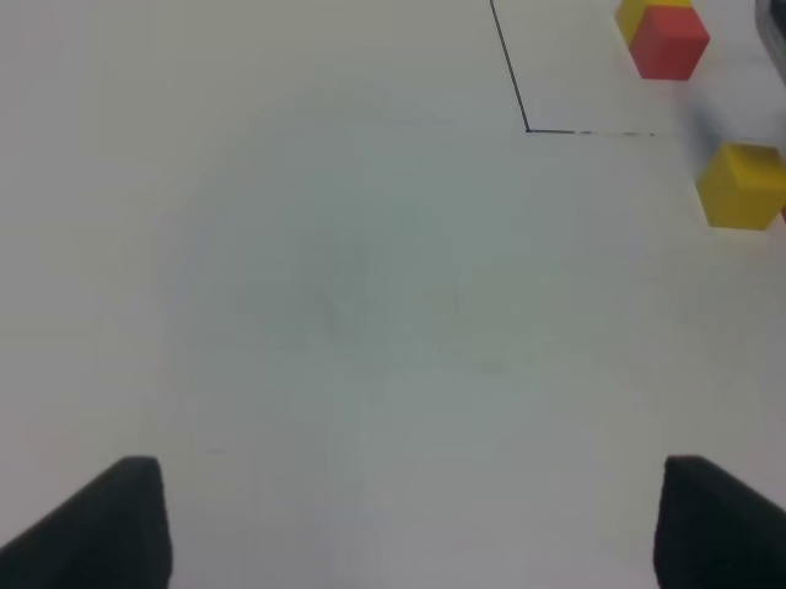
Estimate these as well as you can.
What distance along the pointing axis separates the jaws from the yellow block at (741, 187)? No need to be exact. I'd say 0.37 meters.
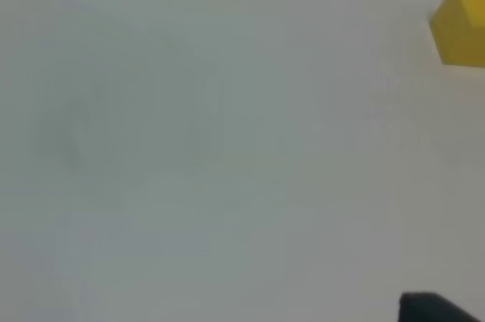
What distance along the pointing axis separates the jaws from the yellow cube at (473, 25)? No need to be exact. I'd say 0.36 meters.
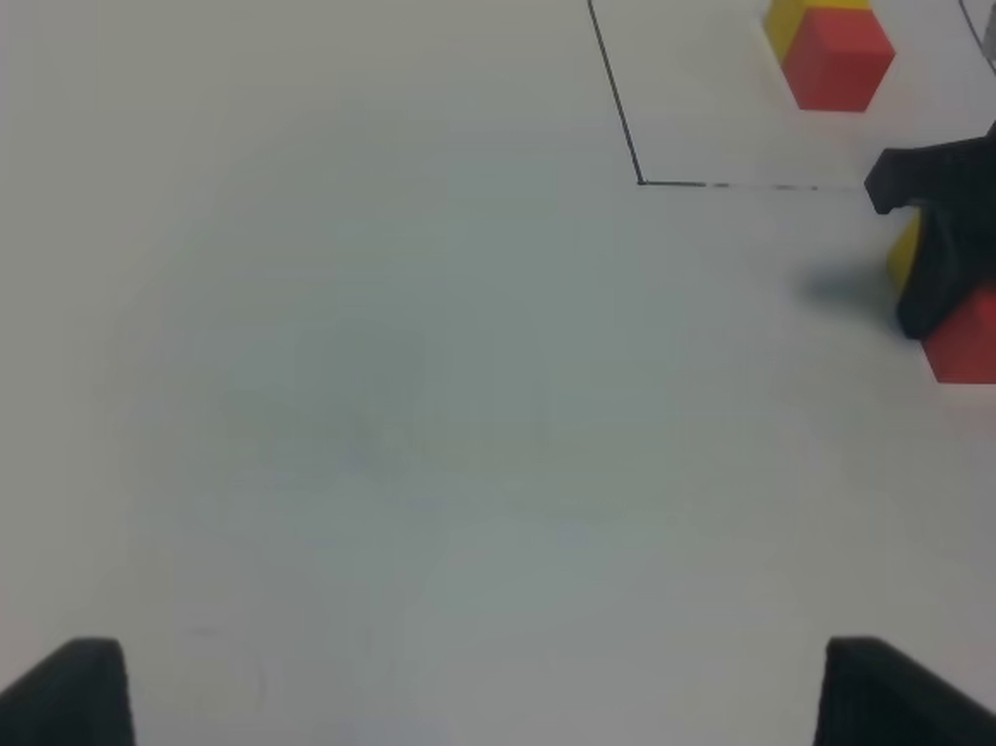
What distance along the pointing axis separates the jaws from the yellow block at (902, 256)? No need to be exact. I'd say 0.39 meters.
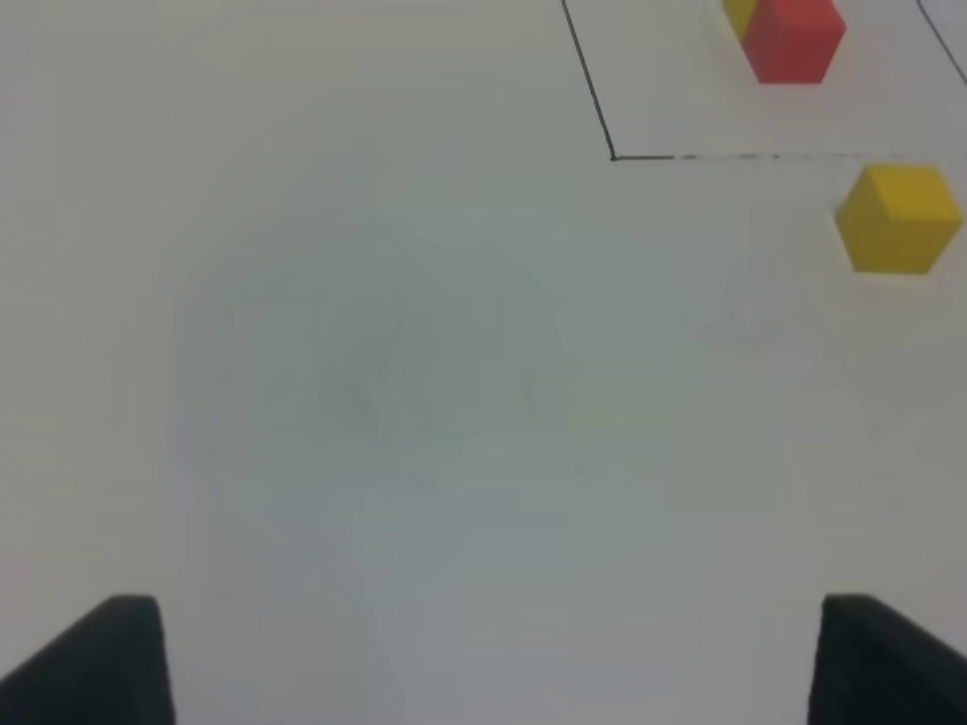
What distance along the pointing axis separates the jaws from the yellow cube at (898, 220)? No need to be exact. I'd say 0.37 meters.
